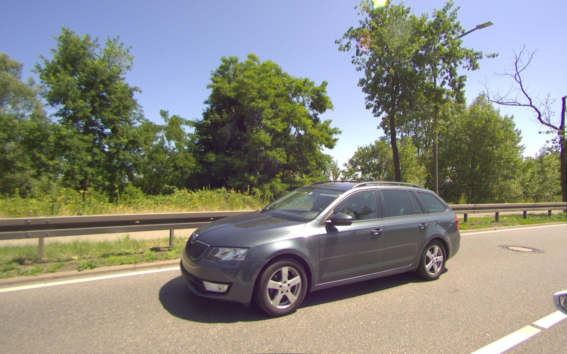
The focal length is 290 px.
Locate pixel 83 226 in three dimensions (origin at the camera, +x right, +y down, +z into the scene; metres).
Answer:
(-3.27, 0.74, 4.70)

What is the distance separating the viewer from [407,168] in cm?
1929

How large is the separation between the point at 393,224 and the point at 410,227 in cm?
25

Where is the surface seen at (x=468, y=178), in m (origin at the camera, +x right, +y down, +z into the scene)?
(12.29, -0.07, 19.53)

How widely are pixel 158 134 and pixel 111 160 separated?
3839 millimetres

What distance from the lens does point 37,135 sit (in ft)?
46.4

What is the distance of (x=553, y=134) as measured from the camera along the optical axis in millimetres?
15092

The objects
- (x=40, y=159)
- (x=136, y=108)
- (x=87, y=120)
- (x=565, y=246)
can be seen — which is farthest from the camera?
(x=136, y=108)

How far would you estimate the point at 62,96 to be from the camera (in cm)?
1565

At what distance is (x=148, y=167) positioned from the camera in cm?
2099

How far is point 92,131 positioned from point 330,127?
16.3m

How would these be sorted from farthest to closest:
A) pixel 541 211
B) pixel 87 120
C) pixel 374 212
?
pixel 87 120
pixel 541 211
pixel 374 212

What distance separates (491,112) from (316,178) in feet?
39.4

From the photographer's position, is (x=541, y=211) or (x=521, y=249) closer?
(x=521, y=249)

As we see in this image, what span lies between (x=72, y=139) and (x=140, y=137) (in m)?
3.57

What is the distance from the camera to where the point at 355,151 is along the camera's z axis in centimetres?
2789

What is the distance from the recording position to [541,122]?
51.3 feet

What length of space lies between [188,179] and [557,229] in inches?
734

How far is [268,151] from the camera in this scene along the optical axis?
61.1ft

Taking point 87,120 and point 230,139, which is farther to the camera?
point 230,139

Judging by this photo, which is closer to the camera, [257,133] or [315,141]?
[257,133]

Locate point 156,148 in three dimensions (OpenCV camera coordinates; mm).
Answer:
(-8083, -1834, 18126)

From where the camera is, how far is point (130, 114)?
68.2ft
